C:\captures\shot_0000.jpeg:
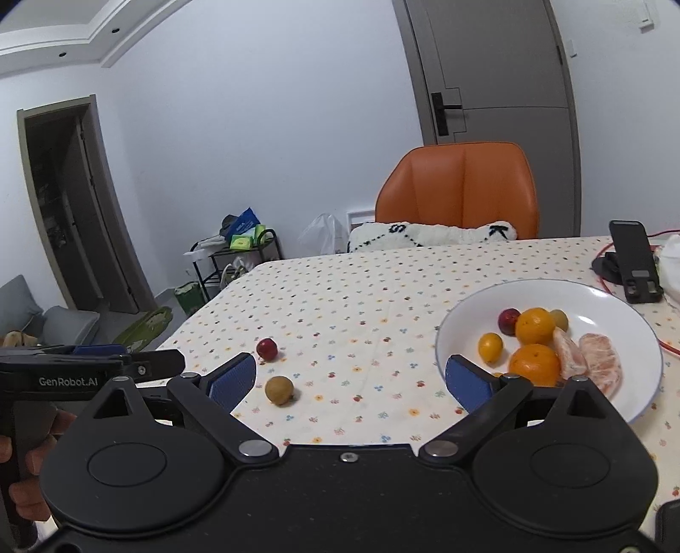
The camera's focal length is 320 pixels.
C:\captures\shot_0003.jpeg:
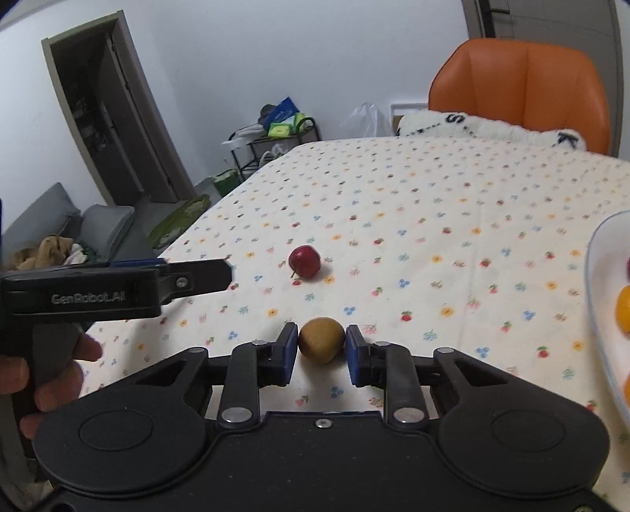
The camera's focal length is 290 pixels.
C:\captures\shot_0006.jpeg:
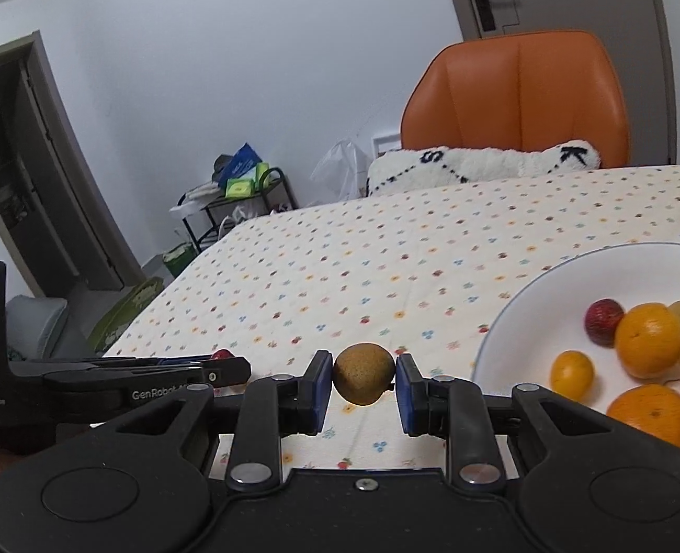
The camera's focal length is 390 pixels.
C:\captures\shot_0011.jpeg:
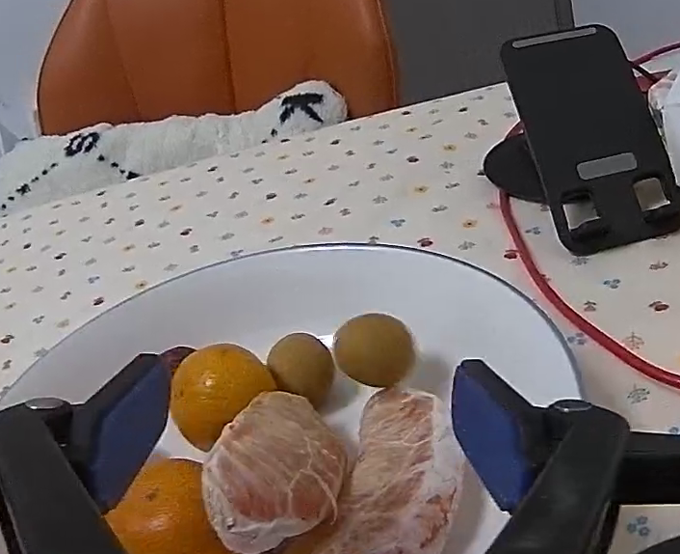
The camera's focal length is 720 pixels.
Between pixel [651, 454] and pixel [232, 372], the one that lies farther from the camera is pixel [232, 372].
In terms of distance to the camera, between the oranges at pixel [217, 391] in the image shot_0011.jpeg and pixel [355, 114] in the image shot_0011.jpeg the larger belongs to pixel [355, 114] in the image shot_0011.jpeg.
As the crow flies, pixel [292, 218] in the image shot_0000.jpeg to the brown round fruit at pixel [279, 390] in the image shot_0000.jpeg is 176.5 cm.
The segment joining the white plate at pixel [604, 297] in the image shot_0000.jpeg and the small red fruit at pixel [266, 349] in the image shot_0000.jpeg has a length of 35.9 cm.
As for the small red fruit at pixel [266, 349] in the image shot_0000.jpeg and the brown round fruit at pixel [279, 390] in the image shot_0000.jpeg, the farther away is the small red fruit.
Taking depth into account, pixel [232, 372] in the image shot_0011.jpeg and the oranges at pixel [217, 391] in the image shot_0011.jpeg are 0.8 cm apart.
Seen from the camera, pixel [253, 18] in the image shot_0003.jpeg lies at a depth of 134.8 cm.
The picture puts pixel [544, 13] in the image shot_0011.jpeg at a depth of 165.0 cm.
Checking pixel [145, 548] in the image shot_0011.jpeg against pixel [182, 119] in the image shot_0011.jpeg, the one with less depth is pixel [145, 548] in the image shot_0011.jpeg.
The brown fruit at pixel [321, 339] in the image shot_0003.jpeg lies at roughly 14.4 cm from the camera.
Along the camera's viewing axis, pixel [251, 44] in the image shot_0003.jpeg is 149.6 cm out.
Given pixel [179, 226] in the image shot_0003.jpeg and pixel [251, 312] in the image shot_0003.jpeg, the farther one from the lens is pixel [179, 226] in the image shot_0003.jpeg.
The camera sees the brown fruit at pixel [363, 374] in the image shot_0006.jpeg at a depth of 12.9 cm.
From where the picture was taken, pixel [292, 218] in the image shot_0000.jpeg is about 193.7 cm away.
